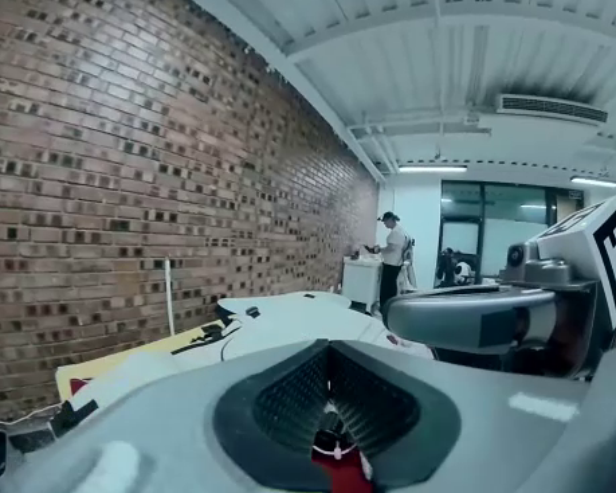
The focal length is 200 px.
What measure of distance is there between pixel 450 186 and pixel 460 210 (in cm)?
61.9

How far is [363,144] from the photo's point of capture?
11.475 feet

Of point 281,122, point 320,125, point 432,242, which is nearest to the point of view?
point 281,122

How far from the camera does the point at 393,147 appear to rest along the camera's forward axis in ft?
11.212

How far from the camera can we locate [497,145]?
248.4cm

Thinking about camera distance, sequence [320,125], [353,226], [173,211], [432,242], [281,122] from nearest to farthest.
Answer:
[173,211] < [281,122] < [320,125] < [353,226] < [432,242]

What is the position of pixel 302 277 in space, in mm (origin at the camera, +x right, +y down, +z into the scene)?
(-58, 324, 2116)

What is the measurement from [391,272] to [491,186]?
342.9cm

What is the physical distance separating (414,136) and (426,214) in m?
2.051

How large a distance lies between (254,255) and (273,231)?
0.895ft

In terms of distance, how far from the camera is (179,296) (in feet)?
3.407

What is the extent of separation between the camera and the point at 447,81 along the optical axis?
1528mm

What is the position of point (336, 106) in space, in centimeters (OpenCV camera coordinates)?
(37.4, -201.0, 254.3)

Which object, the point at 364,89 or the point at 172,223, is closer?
the point at 172,223

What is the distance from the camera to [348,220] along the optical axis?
304.3cm

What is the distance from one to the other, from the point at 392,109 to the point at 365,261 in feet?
7.398

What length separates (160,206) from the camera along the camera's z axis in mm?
910

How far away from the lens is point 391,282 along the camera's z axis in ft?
9.694

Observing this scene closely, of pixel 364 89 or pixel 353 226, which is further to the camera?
pixel 353 226

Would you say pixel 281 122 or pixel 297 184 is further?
pixel 297 184

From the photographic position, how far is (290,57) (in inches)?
57.88

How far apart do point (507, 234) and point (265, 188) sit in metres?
5.086

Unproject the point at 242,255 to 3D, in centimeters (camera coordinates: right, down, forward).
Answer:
(-46.7, 6.7, 141.6)
